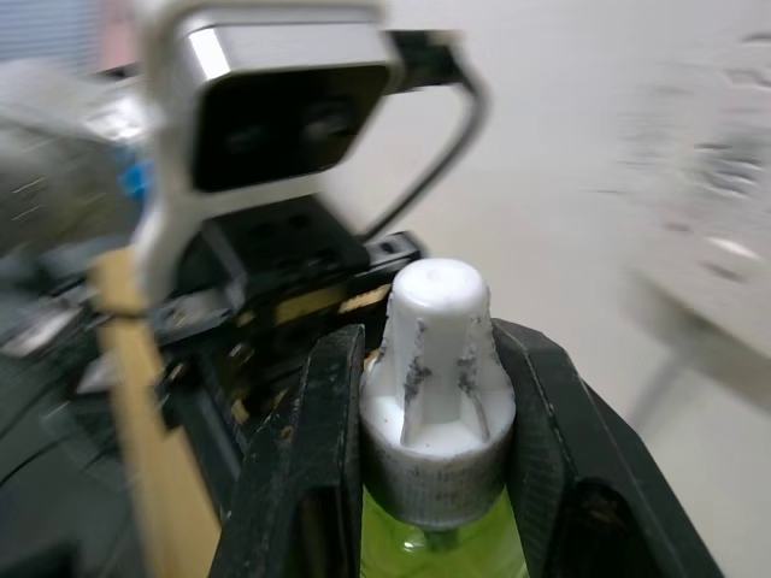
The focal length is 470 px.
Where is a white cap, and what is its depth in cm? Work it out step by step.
Position in the image: (437, 394)
Edges: (437, 259), (437, 529)
Span in pixels = 529 - 259 = 270 px
True span ~ 4.4 cm
Distance from the camera = focal length * true span / span in pixels = 470 * 4.4 / 270 = 7.7 cm
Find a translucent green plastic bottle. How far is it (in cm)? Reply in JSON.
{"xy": [483, 548], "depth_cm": 9.0}
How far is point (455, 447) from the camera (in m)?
0.070
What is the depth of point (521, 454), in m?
0.073
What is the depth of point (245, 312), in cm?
11.8
